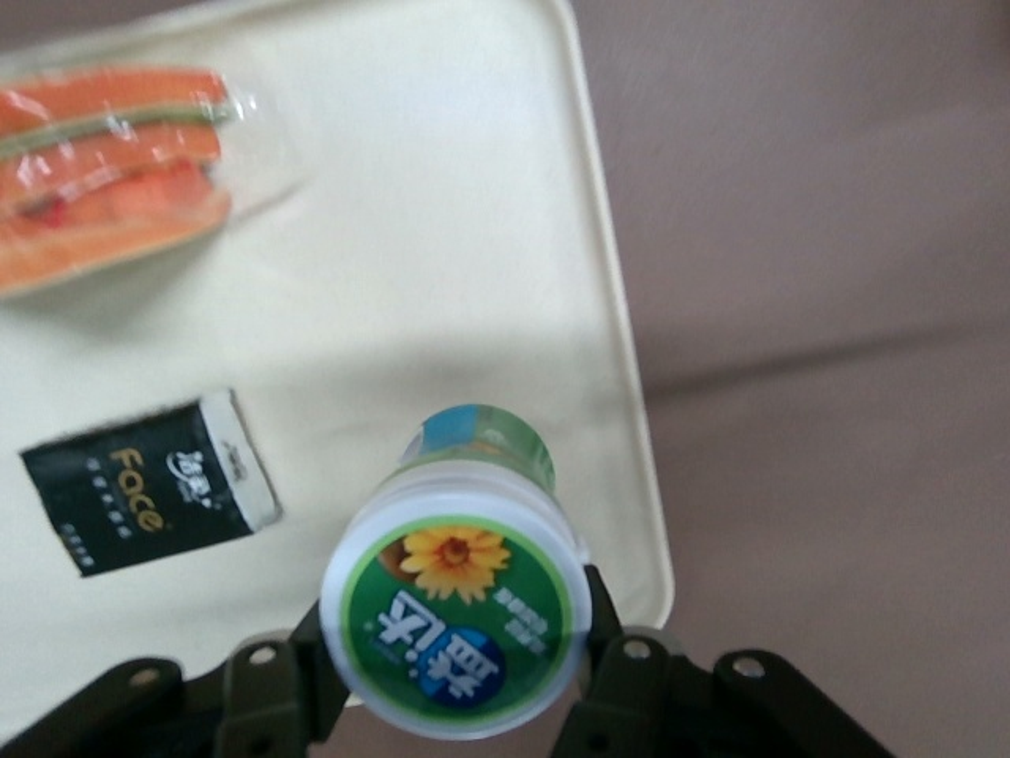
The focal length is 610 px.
(1) Say the depth of the green label at (458, 611).
Solution: Around 4.7 inches
(2) What gripper opening do I need for the green label at (458, 611)?
Solution: Around 1.8 inches
